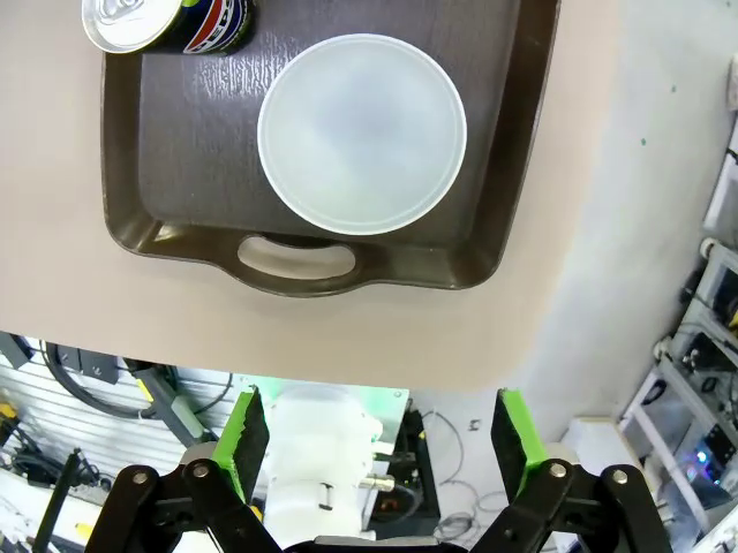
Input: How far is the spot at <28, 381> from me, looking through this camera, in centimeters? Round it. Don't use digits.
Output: Fifty-five centimetres.
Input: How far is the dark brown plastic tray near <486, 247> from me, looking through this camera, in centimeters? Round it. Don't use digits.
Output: Twenty-nine centimetres.
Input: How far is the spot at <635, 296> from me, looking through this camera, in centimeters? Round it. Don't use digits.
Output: One hundred forty-nine centimetres.
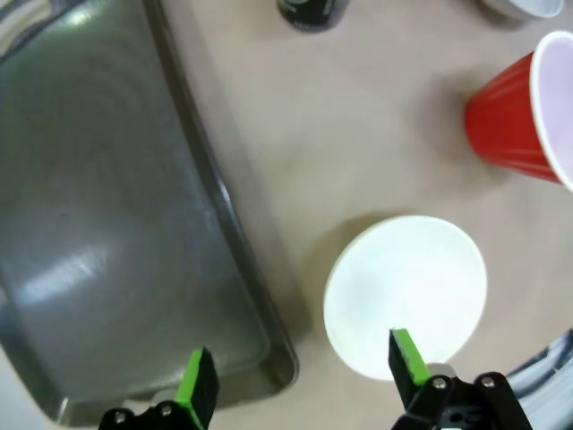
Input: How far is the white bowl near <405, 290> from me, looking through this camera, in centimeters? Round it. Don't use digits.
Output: Twenty-three centimetres.
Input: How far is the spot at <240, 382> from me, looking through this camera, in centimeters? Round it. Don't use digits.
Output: Twenty-four centimetres.
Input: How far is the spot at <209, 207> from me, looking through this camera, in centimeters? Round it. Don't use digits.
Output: Twenty-two centimetres.
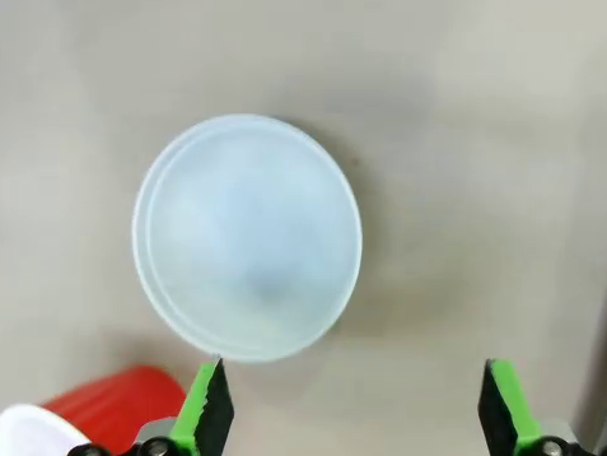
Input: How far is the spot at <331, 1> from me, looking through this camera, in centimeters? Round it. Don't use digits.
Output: Twenty-four centimetres.
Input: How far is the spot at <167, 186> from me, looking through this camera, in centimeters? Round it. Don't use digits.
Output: Twenty-three centimetres.
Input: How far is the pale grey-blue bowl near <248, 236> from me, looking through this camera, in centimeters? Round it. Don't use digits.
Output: Twenty-six centimetres.
